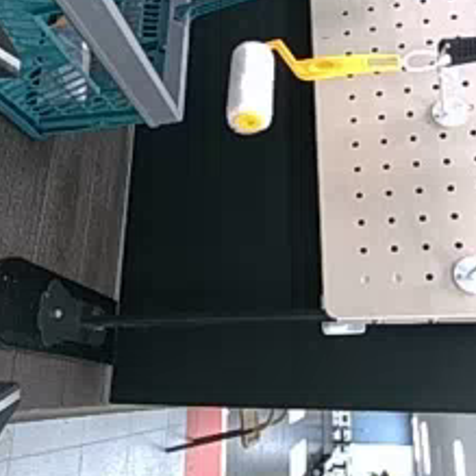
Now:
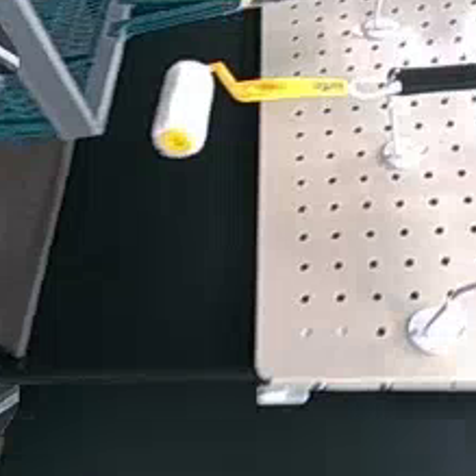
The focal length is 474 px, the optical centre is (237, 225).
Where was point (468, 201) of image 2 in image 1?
out of view
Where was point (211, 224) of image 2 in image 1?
[272, 180]
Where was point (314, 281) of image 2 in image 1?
[370, 234]
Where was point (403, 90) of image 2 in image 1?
[452, 61]
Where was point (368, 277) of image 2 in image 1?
[418, 229]
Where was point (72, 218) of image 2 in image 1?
[145, 178]
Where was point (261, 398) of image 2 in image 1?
[327, 330]
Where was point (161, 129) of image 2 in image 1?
[235, 111]
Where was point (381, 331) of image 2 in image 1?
[429, 276]
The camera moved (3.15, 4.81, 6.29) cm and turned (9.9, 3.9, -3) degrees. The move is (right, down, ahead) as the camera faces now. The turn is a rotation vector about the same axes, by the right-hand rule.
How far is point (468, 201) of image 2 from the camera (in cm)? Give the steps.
Match in image 1: out of view, so can't triangulate
Depth ~ 41.3 cm
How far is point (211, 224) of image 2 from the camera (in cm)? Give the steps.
Match in image 1: (272, 180)
Lens distortion: small
Without the rotation = (272, 180) rotated by (-9.9, -3.9, 3) degrees = (240, 263)
Disparity in y = 263 - 224 = 39 px
Pixels from centre = 263 - 225 = 38 px
Depth = (focal length * move down - pixels from centre * move ahead) / disparity = (474 * 4.81 - 38 * 6.29) / 39 = (2279.94 - 239.02) / 39 = 2040.92 / 39 = 52.3 cm
